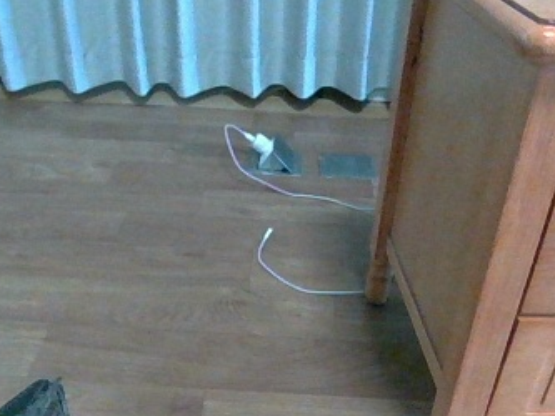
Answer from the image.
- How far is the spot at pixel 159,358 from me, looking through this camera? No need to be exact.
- 90 centimeters
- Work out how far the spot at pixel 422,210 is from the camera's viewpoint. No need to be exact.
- 77 centimeters
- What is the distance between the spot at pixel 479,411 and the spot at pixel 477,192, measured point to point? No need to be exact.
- 21 centimeters
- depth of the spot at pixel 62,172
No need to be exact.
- 140 centimeters
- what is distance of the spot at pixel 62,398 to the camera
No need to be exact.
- 10 centimeters
